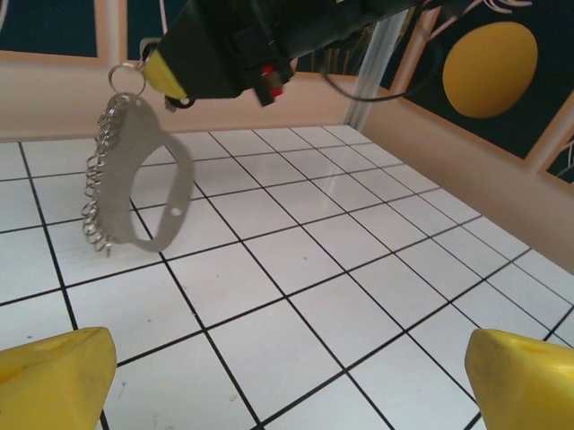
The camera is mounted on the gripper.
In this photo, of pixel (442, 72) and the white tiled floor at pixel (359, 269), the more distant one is pixel (442, 72).
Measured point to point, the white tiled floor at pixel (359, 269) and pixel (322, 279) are 0.06 metres apart.
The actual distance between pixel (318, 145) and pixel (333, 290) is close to 0.42 metres.
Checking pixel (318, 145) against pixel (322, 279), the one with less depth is pixel (322, 279).
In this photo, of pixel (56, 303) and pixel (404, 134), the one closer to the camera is pixel (56, 303).
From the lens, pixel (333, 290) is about 0.42 metres away.
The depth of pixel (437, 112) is 0.79 metres.
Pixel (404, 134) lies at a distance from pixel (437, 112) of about 0.09 metres.
